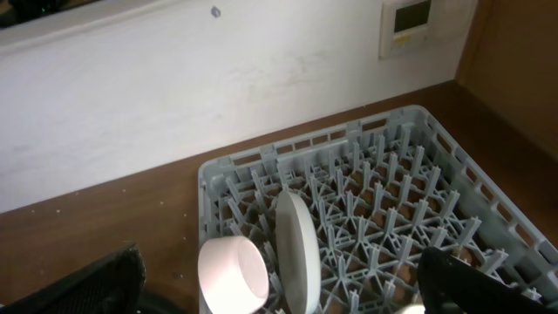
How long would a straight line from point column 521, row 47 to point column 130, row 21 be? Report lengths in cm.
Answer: 79.6
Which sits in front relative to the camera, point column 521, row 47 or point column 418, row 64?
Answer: point column 521, row 47
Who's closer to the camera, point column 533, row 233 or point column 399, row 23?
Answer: point column 533, row 233
